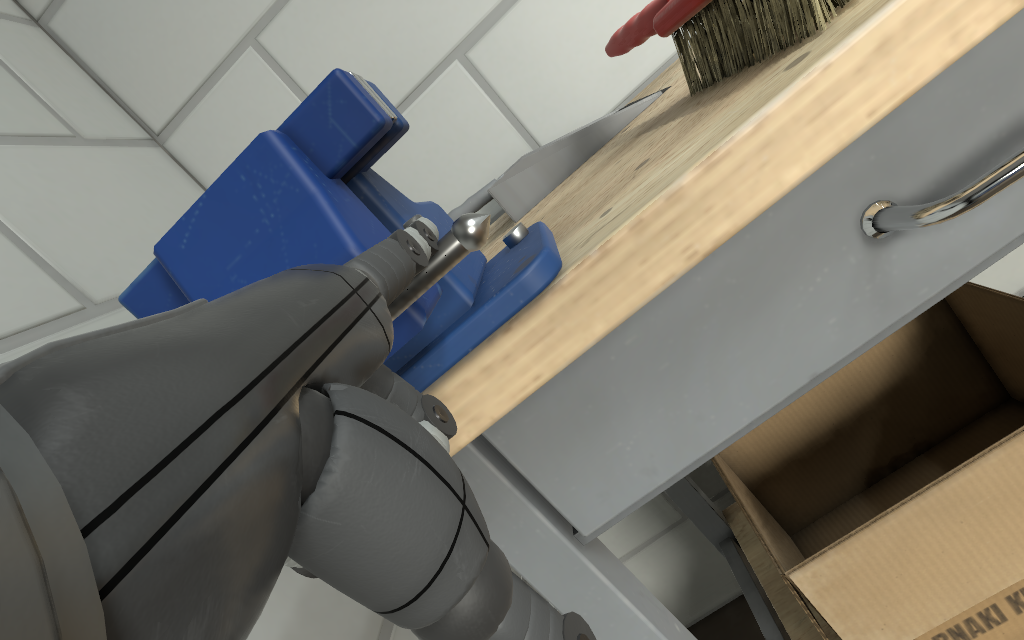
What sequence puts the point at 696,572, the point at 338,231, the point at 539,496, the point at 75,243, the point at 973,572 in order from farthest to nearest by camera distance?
the point at 696,572 > the point at 75,243 > the point at 973,572 > the point at 539,496 > the point at 338,231

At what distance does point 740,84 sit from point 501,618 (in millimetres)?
313

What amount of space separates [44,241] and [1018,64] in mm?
799

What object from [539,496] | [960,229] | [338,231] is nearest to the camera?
[338,231]

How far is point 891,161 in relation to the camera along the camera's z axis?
0.290 meters

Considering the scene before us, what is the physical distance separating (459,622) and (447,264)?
0.114 metres

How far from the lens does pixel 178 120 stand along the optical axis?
86.9 centimetres

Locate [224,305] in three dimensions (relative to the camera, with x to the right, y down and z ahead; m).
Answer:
(-0.043, -0.002, 0.082)

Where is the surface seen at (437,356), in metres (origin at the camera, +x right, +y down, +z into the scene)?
(-0.036, 0.018, 0.263)

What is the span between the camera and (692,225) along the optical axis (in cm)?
24.7

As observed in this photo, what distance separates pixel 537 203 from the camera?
60.6 cm

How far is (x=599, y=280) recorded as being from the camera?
10.06 inches

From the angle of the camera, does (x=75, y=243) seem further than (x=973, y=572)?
Yes

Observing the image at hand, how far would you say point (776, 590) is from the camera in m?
0.799

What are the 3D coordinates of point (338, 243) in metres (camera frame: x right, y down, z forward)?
(-0.064, -0.028, 0.201)

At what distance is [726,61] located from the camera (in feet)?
1.140

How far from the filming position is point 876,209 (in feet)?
0.963

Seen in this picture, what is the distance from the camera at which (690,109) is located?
36.5cm

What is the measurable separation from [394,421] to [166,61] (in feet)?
3.305

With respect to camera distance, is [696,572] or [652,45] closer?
[652,45]

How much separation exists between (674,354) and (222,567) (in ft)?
0.977

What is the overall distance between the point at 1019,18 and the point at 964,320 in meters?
0.594

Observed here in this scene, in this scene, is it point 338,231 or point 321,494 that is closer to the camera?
point 321,494
